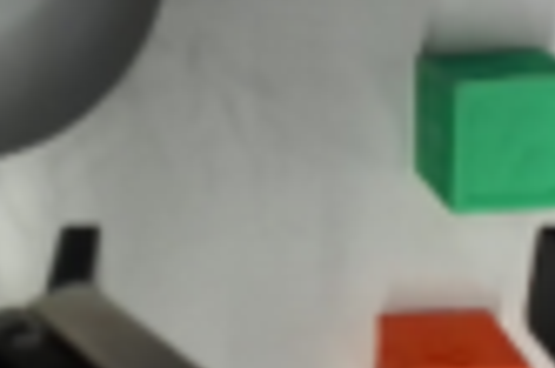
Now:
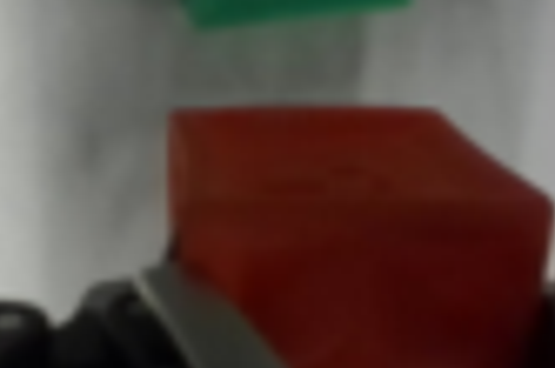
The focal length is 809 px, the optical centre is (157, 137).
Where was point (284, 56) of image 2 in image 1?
hidden
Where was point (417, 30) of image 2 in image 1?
out of view
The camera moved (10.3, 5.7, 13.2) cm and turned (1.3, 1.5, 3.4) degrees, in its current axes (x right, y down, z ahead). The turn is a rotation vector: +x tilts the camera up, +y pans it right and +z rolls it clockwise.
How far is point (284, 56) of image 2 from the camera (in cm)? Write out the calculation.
Same point in image 1: hidden, so can't triangulate
Estimated depth ≈ 25.4 cm
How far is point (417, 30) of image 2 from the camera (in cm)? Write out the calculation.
Same point in image 1: out of view, so can't triangulate
Estimated depth ≈ 25.3 cm
